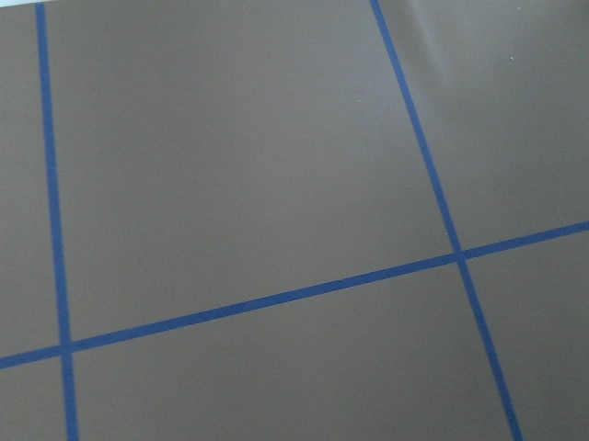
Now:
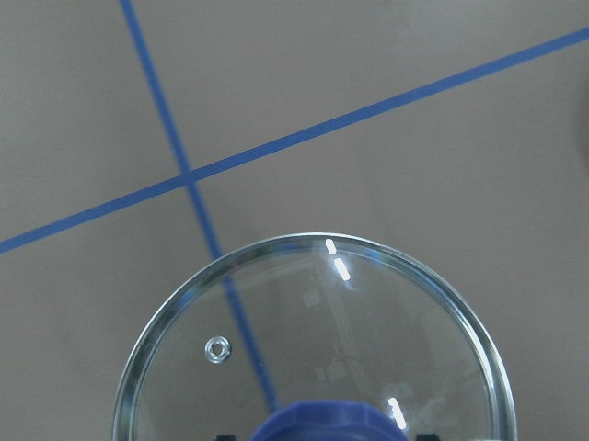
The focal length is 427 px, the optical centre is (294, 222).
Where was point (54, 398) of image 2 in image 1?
out of view
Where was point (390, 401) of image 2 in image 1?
out of view
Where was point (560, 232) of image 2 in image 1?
out of view
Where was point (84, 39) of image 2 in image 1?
[288, 145]
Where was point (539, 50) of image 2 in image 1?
out of view
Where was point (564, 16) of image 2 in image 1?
out of view
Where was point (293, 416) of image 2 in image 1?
out of view
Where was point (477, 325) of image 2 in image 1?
out of view
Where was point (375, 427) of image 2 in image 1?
out of view
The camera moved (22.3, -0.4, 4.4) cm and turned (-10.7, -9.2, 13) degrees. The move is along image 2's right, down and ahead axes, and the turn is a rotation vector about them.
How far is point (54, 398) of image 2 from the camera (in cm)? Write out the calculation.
Match in image 1: out of view, so can't triangulate
Depth by eye ≈ 36.1 cm
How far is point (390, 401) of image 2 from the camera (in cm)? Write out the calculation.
Match in image 1: out of view, so can't triangulate
Depth by eye ≈ 23.6 cm
